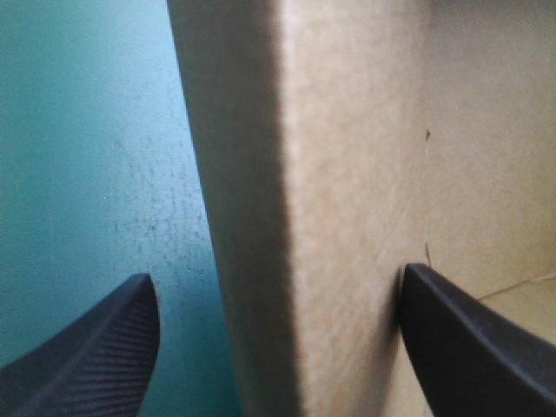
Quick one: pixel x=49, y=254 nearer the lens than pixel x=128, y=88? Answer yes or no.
yes
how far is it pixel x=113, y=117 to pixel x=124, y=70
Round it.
5 cm
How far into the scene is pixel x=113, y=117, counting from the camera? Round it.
39 cm
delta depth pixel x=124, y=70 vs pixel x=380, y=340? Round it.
30 cm
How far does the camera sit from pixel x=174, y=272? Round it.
35 cm
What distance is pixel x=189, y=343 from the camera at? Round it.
33 cm
